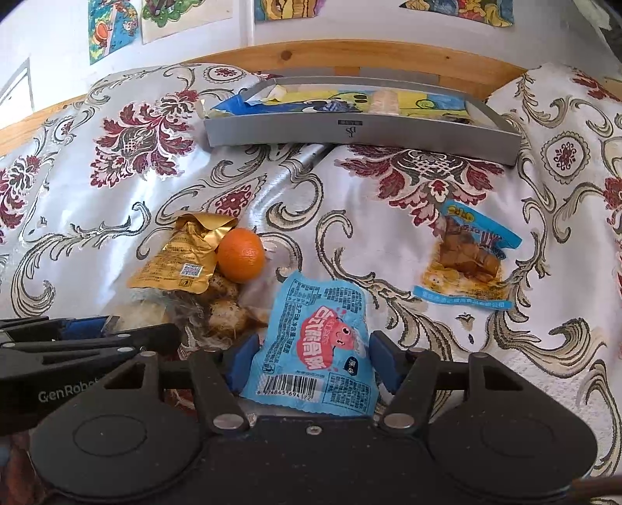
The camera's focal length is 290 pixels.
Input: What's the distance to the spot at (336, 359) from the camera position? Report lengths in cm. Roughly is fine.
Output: About 12 centimetres.
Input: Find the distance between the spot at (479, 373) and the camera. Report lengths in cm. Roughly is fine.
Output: About 7 centimetres.
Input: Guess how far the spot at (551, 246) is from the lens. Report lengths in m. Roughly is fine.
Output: About 0.19 metres.
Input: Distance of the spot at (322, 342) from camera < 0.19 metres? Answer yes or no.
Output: Yes.
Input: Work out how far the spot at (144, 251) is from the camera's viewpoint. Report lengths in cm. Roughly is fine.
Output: About 23 centimetres.
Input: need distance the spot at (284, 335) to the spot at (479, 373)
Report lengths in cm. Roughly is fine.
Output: About 9 centimetres.
